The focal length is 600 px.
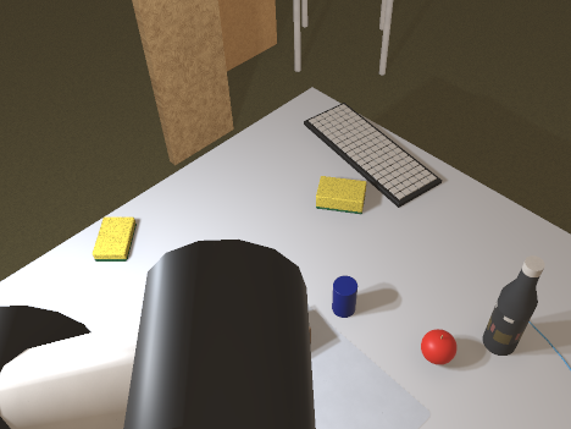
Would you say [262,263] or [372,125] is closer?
[262,263]

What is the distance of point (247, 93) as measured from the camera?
263.0cm

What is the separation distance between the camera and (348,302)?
42.97 inches

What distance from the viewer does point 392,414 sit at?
99.5 centimetres

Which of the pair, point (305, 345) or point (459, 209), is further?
point (459, 209)

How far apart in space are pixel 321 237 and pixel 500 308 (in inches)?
16.14

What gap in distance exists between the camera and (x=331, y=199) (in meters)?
1.292

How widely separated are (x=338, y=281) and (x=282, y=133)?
0.528 meters

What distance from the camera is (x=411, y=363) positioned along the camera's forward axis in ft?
3.476

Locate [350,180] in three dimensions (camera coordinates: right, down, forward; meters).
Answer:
(0.144, -0.075, 1.324)

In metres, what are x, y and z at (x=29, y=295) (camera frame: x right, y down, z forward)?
(-0.505, 0.159, 1.188)

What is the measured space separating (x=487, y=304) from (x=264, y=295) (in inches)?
35.28

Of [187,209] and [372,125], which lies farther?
[372,125]

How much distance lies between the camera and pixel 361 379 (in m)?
1.041

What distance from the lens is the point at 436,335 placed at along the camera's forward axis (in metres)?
1.033

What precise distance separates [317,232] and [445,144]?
1.266 m

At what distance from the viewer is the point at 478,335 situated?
109.4 cm
